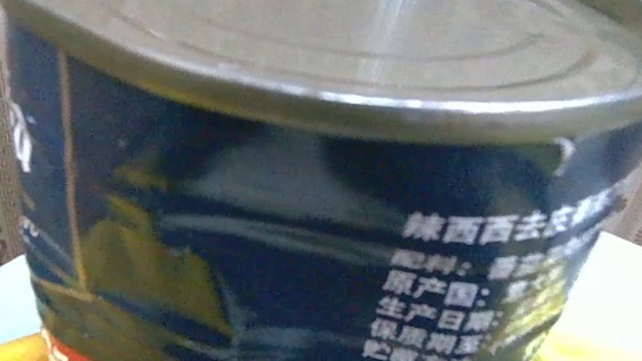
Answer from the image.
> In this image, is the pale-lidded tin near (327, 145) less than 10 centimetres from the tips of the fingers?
yes
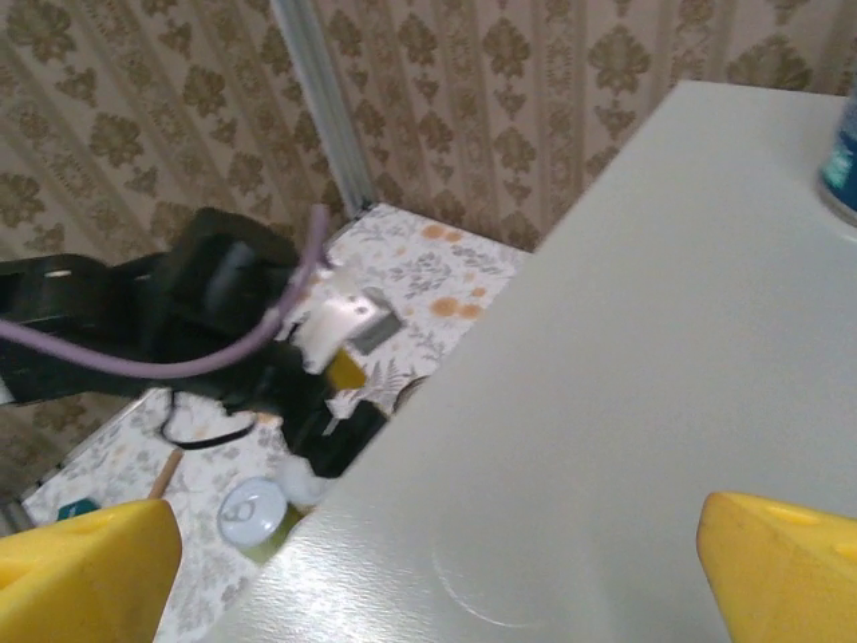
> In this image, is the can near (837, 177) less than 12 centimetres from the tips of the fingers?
no
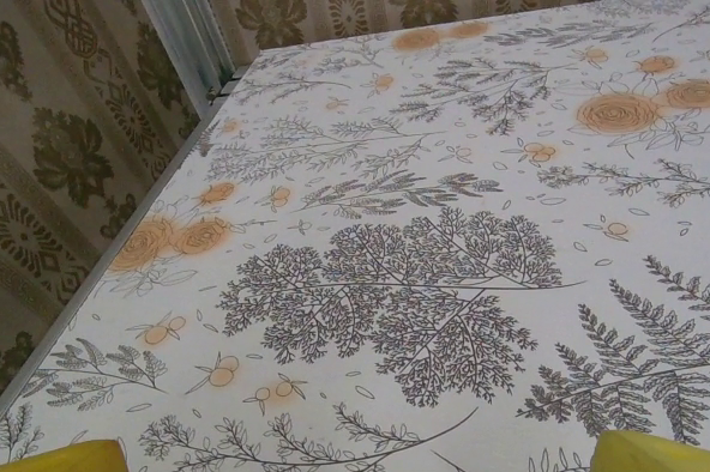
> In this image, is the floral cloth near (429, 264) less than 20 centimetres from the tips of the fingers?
yes
